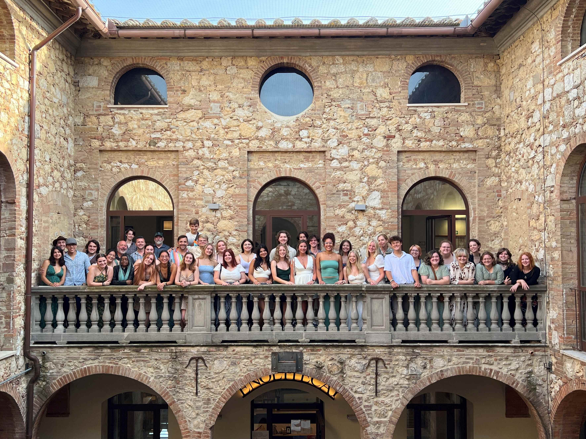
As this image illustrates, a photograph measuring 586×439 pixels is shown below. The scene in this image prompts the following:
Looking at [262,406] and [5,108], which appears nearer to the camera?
[5,108]

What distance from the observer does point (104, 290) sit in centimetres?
845

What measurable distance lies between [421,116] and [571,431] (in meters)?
6.23

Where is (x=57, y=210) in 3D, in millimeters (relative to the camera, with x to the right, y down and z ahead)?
(-4409, -170, 9752)

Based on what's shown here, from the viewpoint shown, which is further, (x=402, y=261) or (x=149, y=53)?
(x=149, y=53)

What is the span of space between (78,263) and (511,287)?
7127mm

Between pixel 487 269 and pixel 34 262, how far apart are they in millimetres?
7525

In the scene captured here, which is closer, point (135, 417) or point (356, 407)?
point (356, 407)

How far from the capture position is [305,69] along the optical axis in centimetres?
1072

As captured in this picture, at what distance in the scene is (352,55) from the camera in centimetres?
1066

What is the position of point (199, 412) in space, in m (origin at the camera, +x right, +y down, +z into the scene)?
(-1.52, 3.15, 8.50)

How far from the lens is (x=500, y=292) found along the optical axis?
8.54 meters

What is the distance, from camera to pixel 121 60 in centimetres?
1067

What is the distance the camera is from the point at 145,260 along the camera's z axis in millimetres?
8441

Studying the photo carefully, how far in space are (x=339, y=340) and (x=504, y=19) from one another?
21.6 ft

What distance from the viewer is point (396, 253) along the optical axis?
28.5 ft

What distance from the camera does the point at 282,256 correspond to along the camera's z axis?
28.1ft

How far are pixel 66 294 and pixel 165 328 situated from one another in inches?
67.9

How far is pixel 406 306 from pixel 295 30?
559 cm

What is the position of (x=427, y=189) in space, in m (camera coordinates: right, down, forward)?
(2.82, -0.64, 10.95)

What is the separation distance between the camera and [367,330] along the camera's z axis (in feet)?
28.1
